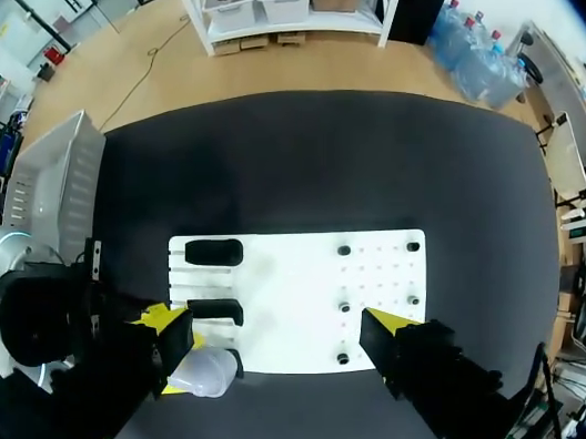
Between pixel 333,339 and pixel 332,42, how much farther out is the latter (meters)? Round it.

0.97

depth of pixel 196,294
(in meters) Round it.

0.24

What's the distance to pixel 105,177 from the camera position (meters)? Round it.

0.28

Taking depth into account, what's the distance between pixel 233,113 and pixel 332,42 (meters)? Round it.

1.40

